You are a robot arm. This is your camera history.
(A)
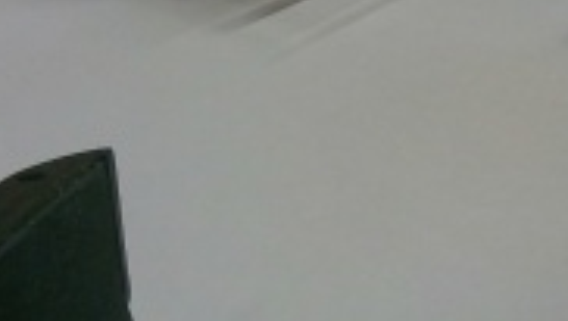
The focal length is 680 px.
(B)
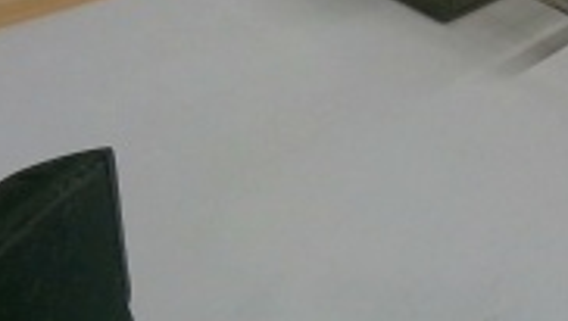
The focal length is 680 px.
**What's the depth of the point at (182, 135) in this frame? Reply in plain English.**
27.6 centimetres from the camera.

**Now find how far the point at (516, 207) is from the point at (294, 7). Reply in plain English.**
Estimated: 17.4 centimetres.

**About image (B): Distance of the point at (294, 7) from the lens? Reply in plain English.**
The camera is 36.1 centimetres from the point at (294, 7).

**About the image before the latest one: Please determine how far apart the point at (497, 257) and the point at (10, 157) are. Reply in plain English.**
Around 18.3 centimetres, point to point.

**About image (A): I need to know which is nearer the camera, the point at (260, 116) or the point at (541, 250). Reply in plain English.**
That's the point at (541, 250).

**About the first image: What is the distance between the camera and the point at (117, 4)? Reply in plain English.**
38.8 centimetres.

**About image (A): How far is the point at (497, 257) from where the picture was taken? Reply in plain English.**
Depth: 21.7 centimetres.

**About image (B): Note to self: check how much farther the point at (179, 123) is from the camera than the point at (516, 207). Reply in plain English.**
That's about 3.9 centimetres.

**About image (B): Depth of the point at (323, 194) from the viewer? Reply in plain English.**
The camera is 24.9 centimetres from the point at (323, 194).

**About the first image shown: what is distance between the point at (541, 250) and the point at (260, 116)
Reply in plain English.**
Just about 13.0 centimetres.

